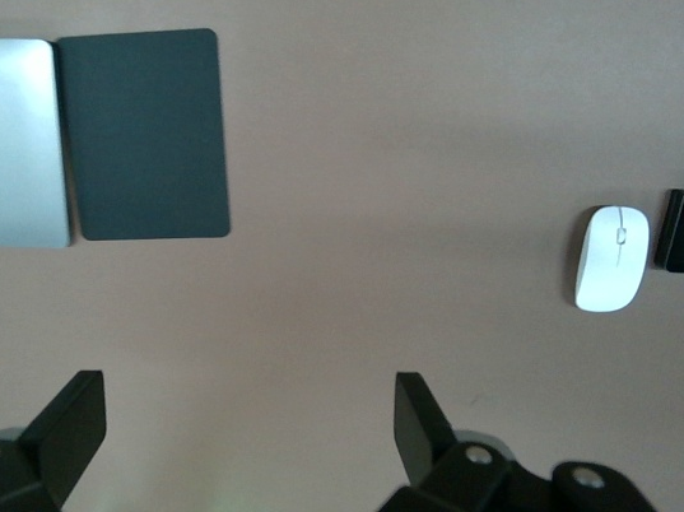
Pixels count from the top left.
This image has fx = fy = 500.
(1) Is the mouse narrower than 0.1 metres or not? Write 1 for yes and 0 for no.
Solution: 1
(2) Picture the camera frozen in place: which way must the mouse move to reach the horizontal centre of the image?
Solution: Left
